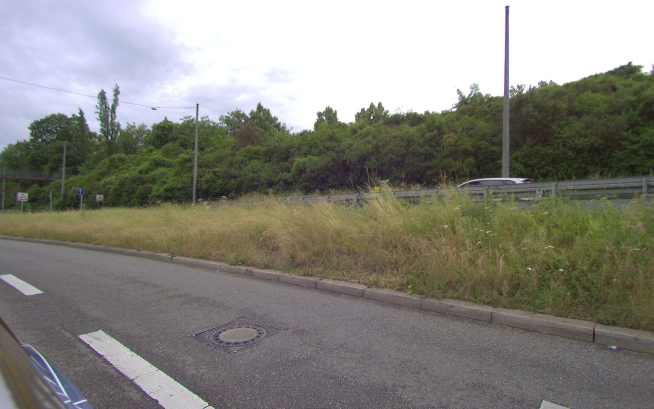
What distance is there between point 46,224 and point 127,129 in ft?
226

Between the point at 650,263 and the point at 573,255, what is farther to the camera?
the point at 573,255

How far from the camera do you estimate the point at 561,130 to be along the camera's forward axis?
19.2 metres

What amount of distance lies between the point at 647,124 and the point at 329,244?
20.4 m

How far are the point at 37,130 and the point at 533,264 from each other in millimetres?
103041

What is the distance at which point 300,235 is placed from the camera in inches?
317

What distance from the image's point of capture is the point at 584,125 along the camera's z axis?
60.9ft

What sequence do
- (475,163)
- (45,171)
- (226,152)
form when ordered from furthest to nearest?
(45,171), (226,152), (475,163)

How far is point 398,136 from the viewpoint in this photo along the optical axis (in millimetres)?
28139

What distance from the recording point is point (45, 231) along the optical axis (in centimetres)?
1633

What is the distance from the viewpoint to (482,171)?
21836 mm

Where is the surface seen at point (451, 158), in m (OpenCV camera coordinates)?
(8.71, -2.94, 22.85)

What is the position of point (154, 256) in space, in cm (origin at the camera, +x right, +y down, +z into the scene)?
(-494, 153, 1004)

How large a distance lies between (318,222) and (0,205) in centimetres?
9767

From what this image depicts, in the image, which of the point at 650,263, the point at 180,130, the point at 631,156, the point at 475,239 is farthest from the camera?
the point at 180,130

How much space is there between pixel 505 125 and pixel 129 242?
19.7m

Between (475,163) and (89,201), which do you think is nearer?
(475,163)

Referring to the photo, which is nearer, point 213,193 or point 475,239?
point 475,239

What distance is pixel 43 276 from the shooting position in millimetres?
7584

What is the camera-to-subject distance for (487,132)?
21.0 m

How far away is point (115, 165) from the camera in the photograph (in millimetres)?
53507

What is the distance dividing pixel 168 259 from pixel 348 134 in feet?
93.1

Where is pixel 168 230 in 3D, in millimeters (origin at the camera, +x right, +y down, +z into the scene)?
(-5099, 867, 11284)
